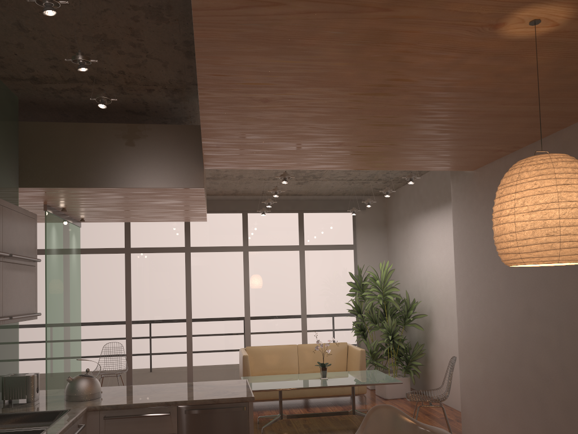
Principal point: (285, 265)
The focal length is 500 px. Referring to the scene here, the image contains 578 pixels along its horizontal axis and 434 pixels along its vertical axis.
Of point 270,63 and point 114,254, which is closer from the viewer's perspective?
point 270,63

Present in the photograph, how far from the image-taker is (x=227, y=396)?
3.76 metres

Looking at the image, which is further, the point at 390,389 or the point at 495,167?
the point at 390,389

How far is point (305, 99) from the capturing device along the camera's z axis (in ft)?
9.55

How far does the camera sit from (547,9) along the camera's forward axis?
2019 millimetres

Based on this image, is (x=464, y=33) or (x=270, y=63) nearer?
(x=464, y=33)

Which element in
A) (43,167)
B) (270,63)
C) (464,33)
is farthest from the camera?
(43,167)

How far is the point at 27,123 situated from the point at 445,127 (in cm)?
344

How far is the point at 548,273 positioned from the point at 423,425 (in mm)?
1521

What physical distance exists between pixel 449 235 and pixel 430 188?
0.93 meters

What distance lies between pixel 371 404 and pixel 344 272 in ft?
8.94

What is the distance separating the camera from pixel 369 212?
9.29m

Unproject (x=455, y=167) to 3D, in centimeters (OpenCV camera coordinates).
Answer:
(160, -92, 469)

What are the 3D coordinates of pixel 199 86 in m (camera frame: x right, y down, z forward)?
(-0.46, -0.96, 2.68)

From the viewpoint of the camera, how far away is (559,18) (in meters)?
2.09

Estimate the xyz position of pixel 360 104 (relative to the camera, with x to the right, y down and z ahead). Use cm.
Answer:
(46, -97, 302)

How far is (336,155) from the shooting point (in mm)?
4152

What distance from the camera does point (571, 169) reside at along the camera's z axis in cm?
191

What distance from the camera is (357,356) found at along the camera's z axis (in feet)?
24.0

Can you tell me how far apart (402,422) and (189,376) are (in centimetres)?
580

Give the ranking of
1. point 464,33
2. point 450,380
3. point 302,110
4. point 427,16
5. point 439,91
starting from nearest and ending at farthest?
point 427,16 → point 464,33 → point 439,91 → point 302,110 → point 450,380

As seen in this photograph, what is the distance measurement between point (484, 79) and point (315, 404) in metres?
5.57

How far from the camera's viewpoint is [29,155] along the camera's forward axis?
168 inches
